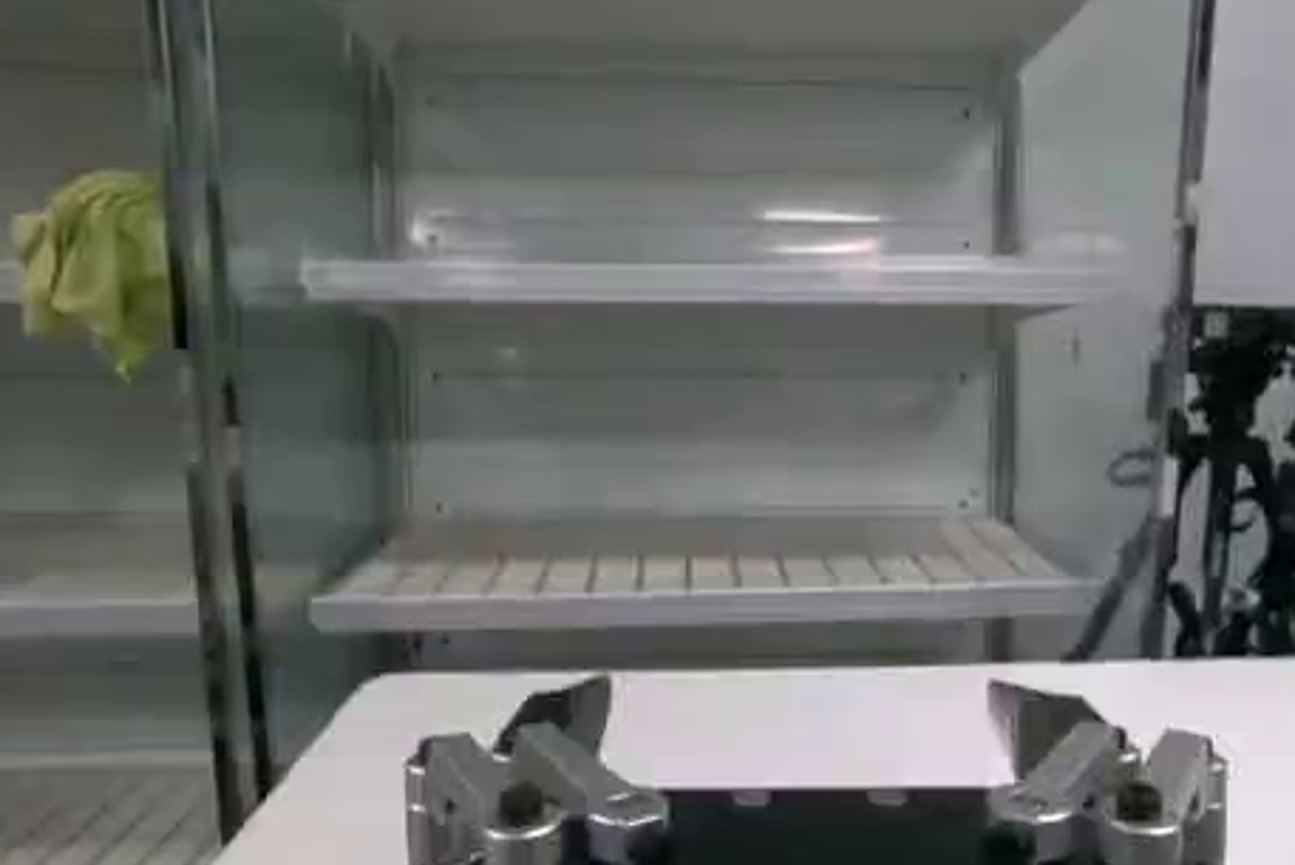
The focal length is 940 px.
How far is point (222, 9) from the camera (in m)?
0.86
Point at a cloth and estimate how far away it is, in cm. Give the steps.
Location: (92, 242)
Opposite edges: (84, 178), (100, 350)
Span in pixels = √((100 - 84)² + (350 - 178)²) = 173 px
Actual span ≈ 17.8 cm
Depth = focal length · actual span / span in pixels = 940 · 17.8 / 173 = 96.7 cm
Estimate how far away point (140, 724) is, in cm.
136.5
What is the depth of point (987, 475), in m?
1.44
